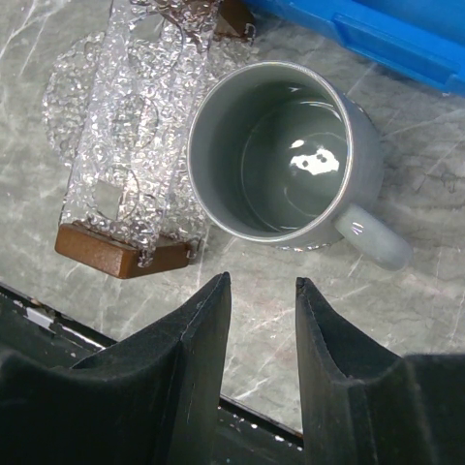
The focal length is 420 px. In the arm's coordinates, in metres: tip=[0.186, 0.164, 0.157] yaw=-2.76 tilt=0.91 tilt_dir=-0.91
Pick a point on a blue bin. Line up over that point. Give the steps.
Blue bin: at (442, 53)
Going straight down, the gripper lands at: (342, 256)
Error right in the image ≈ 0.063 m
Error up in the image ≈ 0.107 m
Image right, in the arm's axes = (cos(yaw), sin(yaw)) = (cos(-2.76), sin(-2.76)) = (-0.928, -0.372)
Image up, in the arm's axes = (-sin(yaw), cos(yaw)) = (0.372, -0.928)
Move = error right · image right + error up · image up = 0.063 · (-0.928, -0.372) + 0.107 · (0.372, -0.928) = (-0.019, -0.123) m
Target = tip + move = (0.186, 0.164) + (-0.019, -0.123) = (0.167, 0.041) m
Distance to move = √((-0.019)² + (-0.123)²) = 0.124 m
Lined up before moving (within 0.02 m)? 0.124 ≥ 0.02, so no
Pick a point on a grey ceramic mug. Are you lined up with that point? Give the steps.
Grey ceramic mug: at (285, 155)
Going straight down, the gripper lands at: (342, 256)
Error right in the image ≈ -0.039 m
Error up in the image ≈ 0.069 m
Image right, in the arm's axes = (cos(yaw), sin(yaw)) = (cos(-2.76), sin(-2.76)) = (-0.928, -0.372)
Image up, in the arm's axes = (-sin(yaw), cos(yaw)) = (0.372, -0.928)
Move = error right · image right + error up · image up = -0.039 · (-0.928, -0.372) + 0.069 · (0.372, -0.928) = (0.062, -0.050) m
Target = tip + move = (0.186, 0.164) + (0.062, -0.050) = (0.248, 0.114) m
Distance to move = √(0.062² + (-0.050)²) = 0.080 m
Lined up (within 0.02 m)? 0.080 ≥ 0.02, so no
